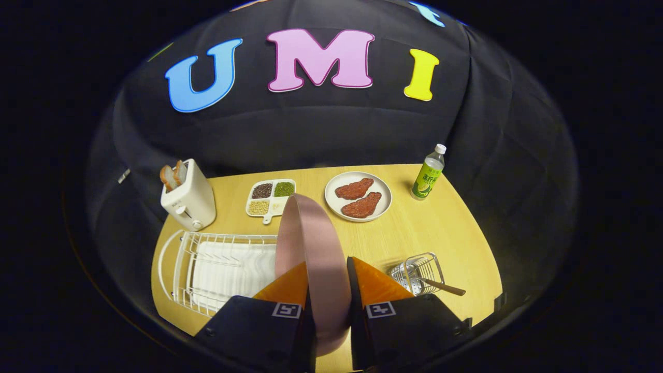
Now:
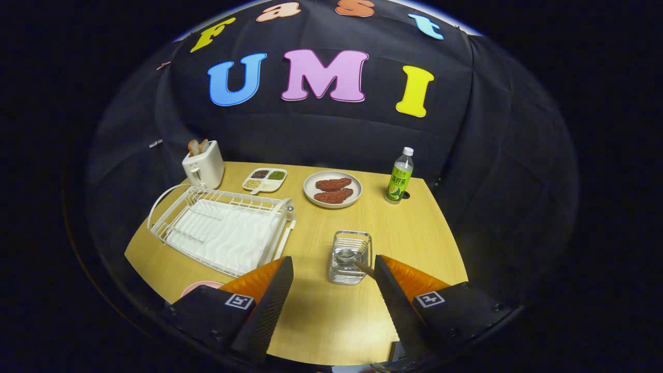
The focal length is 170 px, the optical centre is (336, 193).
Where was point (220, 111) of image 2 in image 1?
[189, 118]
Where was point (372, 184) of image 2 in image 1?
[393, 180]
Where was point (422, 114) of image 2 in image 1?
[429, 97]
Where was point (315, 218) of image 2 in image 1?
[354, 237]
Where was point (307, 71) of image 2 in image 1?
[300, 54]
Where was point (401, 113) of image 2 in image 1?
[408, 98]
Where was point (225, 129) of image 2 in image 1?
[199, 140]
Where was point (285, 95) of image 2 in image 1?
[273, 86]
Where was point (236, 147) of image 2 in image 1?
[219, 160]
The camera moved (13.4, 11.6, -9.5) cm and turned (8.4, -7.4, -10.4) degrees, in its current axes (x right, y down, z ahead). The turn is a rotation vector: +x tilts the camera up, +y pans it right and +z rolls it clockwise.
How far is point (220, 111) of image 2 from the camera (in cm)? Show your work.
Match in image 1: (189, 118)
Lens distortion: too large to triangulate
Depth ~ 57.5 cm
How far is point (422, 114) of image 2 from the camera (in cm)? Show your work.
Match in image 1: (429, 97)
Lens distortion: too large to triangulate
Depth ~ 61.2 cm
